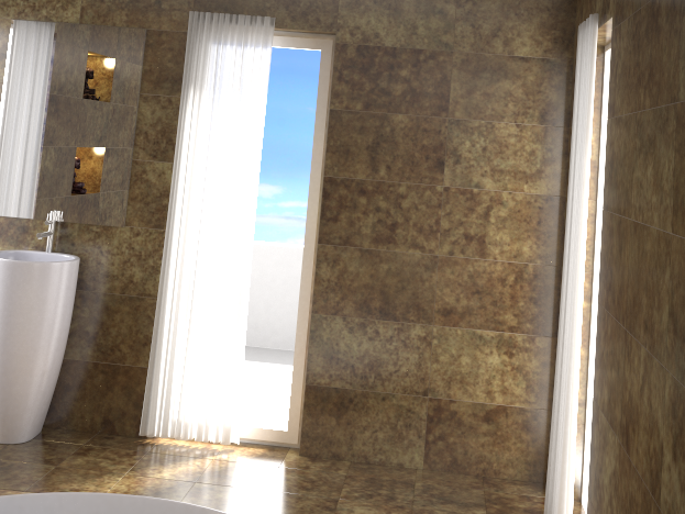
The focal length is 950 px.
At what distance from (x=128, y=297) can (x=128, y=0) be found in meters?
1.60

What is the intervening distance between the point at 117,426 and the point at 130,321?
54 cm

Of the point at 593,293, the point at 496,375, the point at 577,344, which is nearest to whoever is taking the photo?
the point at 577,344

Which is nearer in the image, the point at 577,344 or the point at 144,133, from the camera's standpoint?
the point at 577,344

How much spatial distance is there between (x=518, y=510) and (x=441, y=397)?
67 centimetres

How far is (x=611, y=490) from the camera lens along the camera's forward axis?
3399 mm

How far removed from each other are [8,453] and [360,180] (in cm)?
214

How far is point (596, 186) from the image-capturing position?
4.74 m

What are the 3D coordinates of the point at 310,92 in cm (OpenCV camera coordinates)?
(-72, -359, 2092)

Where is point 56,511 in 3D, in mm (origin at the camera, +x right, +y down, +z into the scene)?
(-1059, 912, 3885)

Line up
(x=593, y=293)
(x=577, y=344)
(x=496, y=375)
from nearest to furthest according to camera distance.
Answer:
(x=577, y=344), (x=593, y=293), (x=496, y=375)

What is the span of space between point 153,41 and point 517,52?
78.0 inches

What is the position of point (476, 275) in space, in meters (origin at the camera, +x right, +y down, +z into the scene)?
(0.70, 0.09, 5.06)

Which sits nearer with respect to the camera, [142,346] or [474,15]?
[474,15]

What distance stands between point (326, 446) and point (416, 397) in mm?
527

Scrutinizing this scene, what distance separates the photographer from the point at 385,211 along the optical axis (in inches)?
200

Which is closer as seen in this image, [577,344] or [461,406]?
[577,344]

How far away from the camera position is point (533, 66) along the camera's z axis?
4.91 metres

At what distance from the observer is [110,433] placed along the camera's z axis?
17.6 feet

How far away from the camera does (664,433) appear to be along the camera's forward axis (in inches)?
105

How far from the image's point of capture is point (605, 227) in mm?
3699

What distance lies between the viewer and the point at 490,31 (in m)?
4.91

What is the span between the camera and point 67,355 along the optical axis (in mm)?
5339
